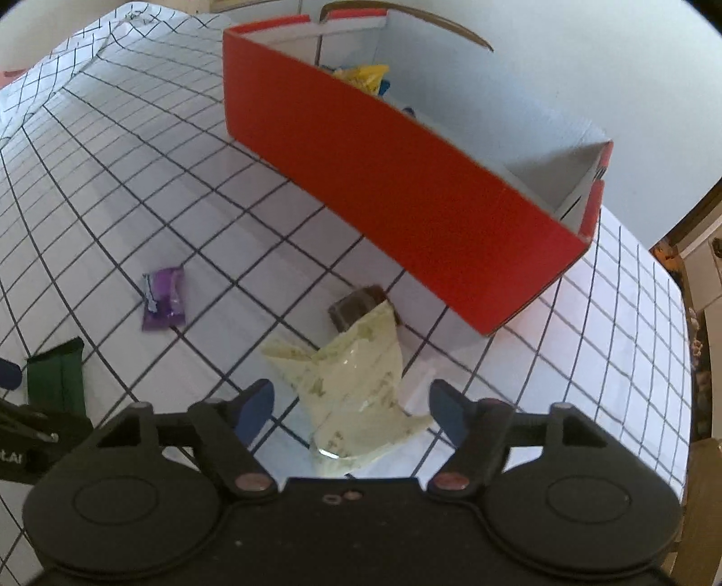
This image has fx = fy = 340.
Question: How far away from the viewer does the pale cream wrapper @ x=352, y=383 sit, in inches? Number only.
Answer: 5.6

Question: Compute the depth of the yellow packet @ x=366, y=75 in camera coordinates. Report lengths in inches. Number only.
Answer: 7.7

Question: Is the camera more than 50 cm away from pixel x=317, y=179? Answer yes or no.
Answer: No.

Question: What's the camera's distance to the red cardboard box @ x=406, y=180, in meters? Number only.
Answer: 0.167

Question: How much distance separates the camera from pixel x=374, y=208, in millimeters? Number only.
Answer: 204

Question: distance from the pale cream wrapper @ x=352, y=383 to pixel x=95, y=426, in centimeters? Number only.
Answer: 15.2

